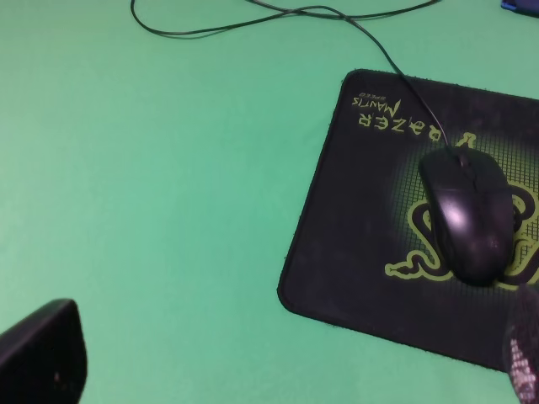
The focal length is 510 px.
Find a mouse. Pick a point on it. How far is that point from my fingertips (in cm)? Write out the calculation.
Where the fingertips would meet: pixel (288, 329), depth ≈ 12.4 cm
Mouse: pixel (466, 215), depth ≈ 35.9 cm
Ahead = object depth - fingertip depth = 35.9 - 12.4 = 23.5 cm
Right of the fingertips ≈ 13.2 cm
Down from the fingertips ≈ -2.3 cm
Straight-line distance = sqrt(ahead^2 + right^2 + down^2) = sqrt(23.5^2 + 13.2^2 + (-2.3)^2) = 27.1 cm
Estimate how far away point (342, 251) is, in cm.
38.4
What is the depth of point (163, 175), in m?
0.43
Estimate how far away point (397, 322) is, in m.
0.35
